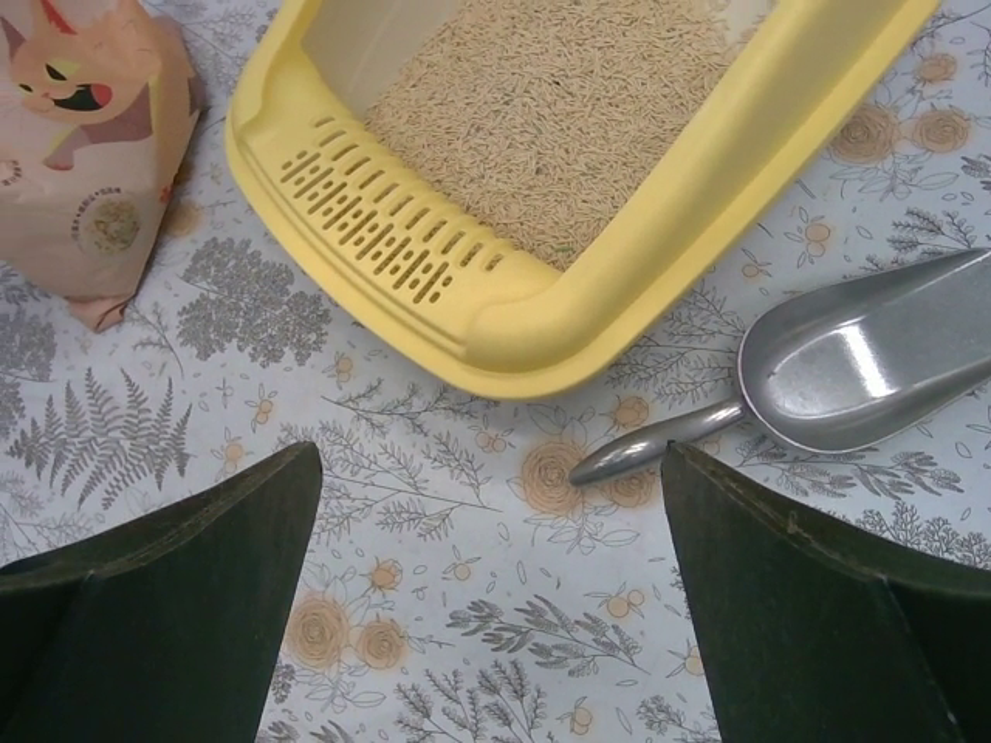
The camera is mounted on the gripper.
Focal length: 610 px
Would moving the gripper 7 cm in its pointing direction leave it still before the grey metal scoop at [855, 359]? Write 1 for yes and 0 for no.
1

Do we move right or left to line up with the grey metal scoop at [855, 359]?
The answer is right.

